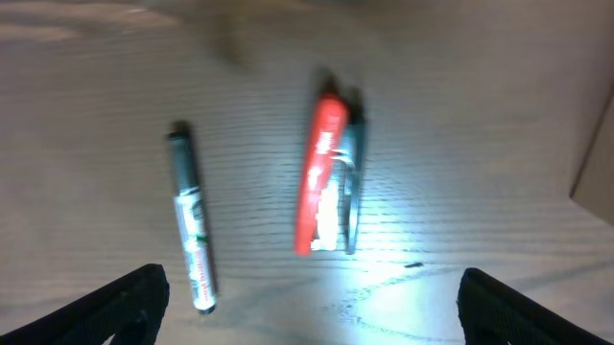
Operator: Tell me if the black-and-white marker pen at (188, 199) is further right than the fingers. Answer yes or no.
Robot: No
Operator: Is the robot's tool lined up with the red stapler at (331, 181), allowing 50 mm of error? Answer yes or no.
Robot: Yes
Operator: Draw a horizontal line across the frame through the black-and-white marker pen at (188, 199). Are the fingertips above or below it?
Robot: Below
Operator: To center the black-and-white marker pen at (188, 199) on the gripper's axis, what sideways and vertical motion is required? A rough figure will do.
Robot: Left by 8 cm, then down by 3 cm
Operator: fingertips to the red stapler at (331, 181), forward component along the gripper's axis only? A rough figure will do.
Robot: 9 cm
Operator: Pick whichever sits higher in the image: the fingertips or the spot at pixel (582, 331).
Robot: The fingertips
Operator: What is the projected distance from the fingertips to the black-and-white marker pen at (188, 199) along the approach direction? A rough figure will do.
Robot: 10 cm
